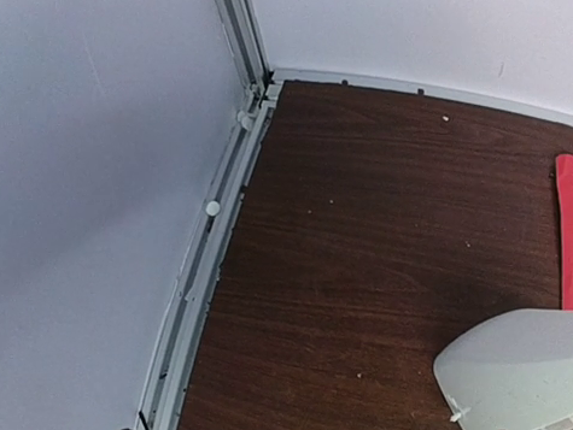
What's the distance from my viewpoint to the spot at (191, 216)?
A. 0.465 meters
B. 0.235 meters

A. 0.465 meters

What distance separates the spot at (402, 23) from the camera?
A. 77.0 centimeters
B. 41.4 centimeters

B. 41.4 centimeters

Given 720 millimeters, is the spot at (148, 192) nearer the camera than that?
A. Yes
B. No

A. Yes

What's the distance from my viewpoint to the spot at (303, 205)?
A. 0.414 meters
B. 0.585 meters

A. 0.414 meters

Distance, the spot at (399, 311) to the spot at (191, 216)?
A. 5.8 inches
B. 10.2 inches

B. 10.2 inches

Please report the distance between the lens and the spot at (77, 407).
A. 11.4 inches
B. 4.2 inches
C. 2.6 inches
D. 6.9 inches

A. 11.4 inches

